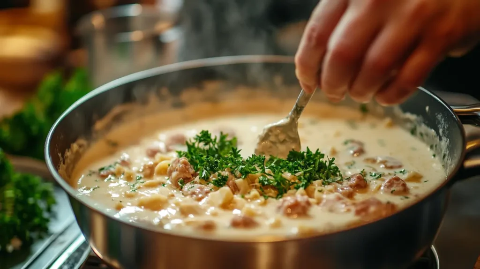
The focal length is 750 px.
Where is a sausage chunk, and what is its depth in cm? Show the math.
Position in the image: (373, 208)
Opposite edges: (355, 209), (396, 208)
Span in the image = sqrt((396 - 355)^2 + (209 - 208)^2) = 41 px
Actual span: about 2.4 cm
Distance = focal length * actual span / span in the image = 750 * 2.4 / 41 = 43.9 cm
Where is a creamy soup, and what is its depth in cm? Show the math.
Position in the image: (266, 188)
Opposite edges: (77, 185), (442, 168)
Span in the image = sqrt((442 - 77)^2 + (185 - 168)^2) = 365 px
Actual span: about 23.9 cm
Distance = focal length * actual span / span in the image = 750 * 23.9 / 365 = 49.1 cm
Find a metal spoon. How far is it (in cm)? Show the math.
Position in the image: (283, 131)
Opposite edges: (266, 156), (314, 90)
Span in the image = sqrt((314 - 266)^2 + (156 - 90)^2) = 82 px
Actual span: about 5.6 cm
Distance = focal length * actual span / span in the image = 750 * 5.6 / 82 = 51.2 cm
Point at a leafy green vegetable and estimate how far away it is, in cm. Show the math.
Position in the image: (269, 169)
Opposite edges: (177, 152), (341, 178)
Span in the image = sqrt((341 - 177)^2 + (178 - 152)^2) = 166 px
Actual span: about 10.9 cm
Distance = focal length * actual span / span in the image = 750 * 10.9 / 166 = 49.2 cm
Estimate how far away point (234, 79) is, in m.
0.638
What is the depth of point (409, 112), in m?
0.578
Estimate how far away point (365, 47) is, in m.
0.423
